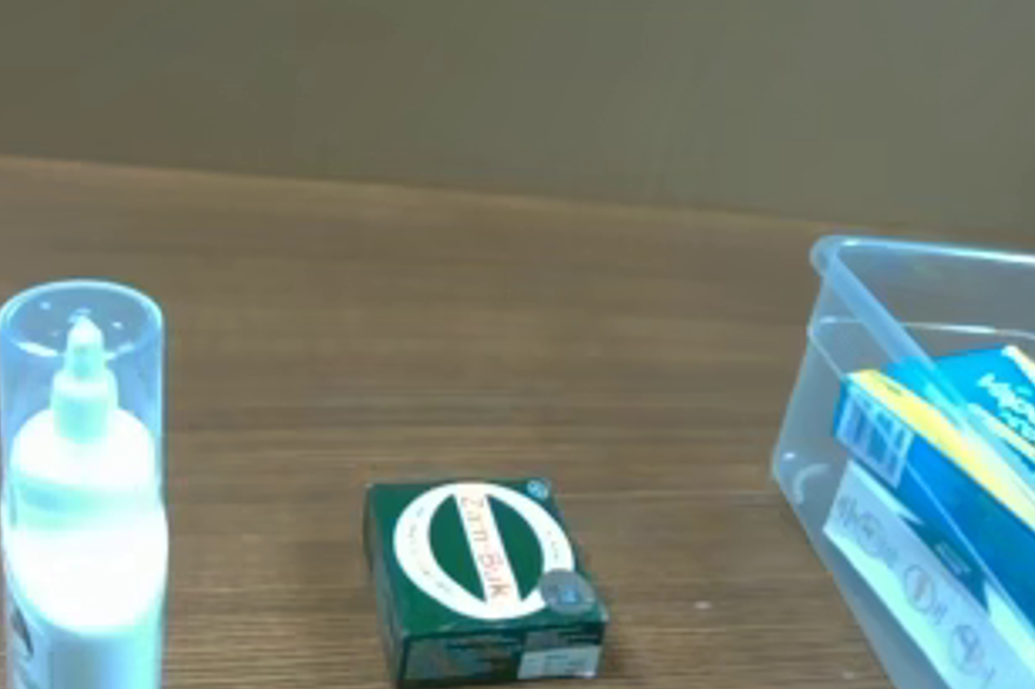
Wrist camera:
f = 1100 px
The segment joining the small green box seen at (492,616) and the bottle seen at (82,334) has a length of 15.5 cm.
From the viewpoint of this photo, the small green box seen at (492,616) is 31.2 cm away.
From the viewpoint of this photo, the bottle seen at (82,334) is 20.3 cm away.
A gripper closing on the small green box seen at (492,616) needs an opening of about 6.2 cm.
